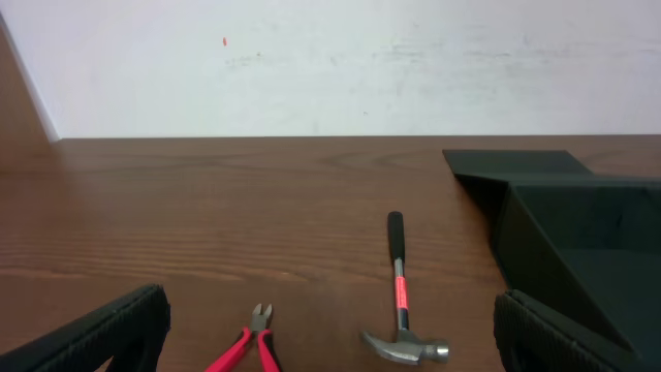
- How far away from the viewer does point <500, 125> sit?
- 22.5 in
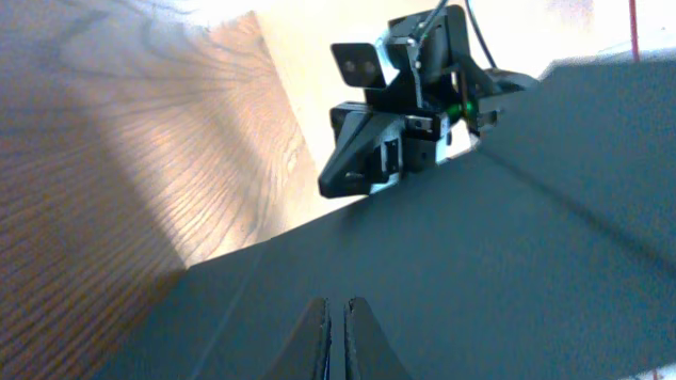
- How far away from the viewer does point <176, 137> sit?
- 14.2 in
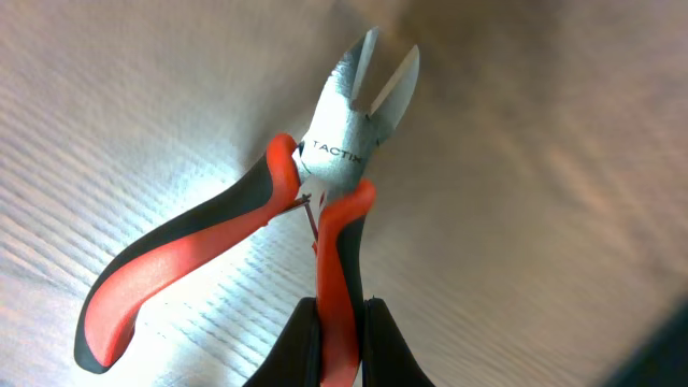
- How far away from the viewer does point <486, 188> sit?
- 7.0 in
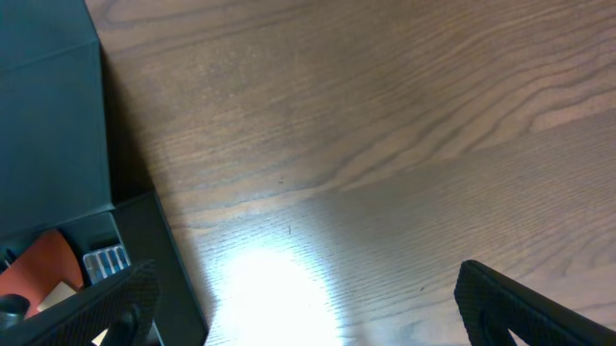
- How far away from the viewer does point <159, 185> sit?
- 13.5 in
